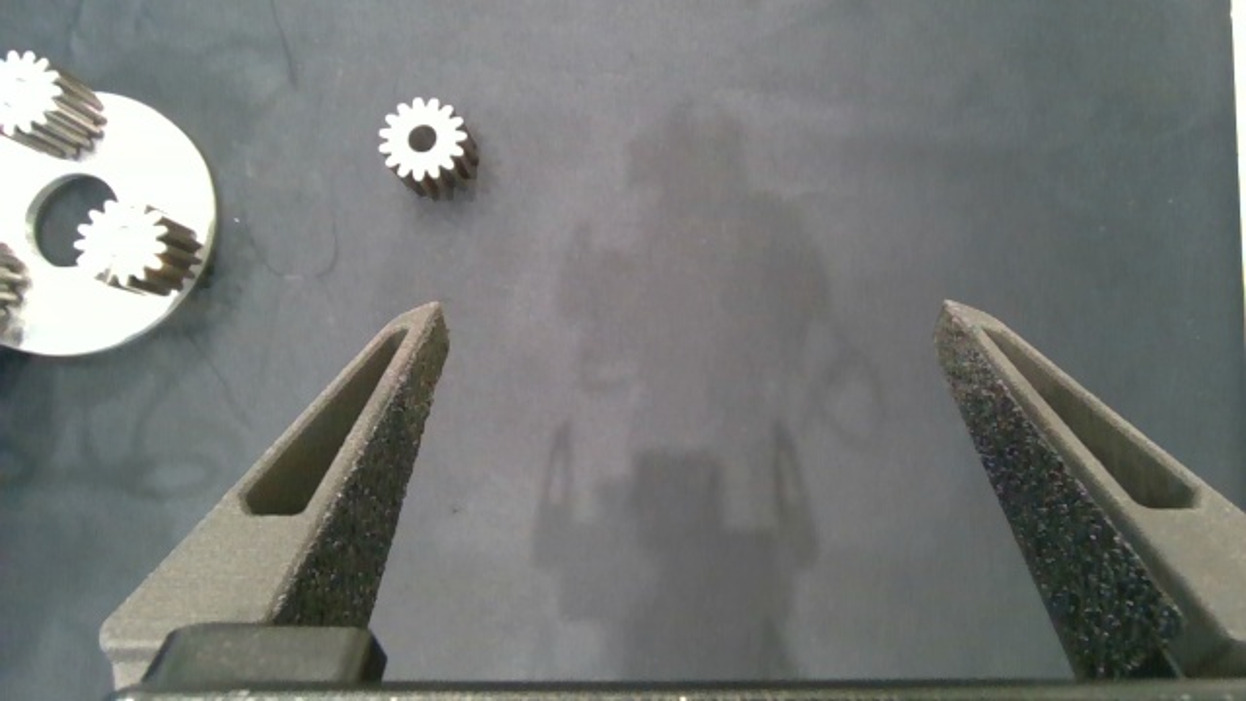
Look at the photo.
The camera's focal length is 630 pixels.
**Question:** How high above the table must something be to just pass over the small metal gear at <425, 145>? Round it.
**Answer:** Measured up from the table, the highest point of the small metal gear at <425, 145> is at 0.03 meters.

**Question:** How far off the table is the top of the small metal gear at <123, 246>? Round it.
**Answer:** Measured up from the table, the highest point of the small metal gear at <123, 246> is at 0.03 meters.

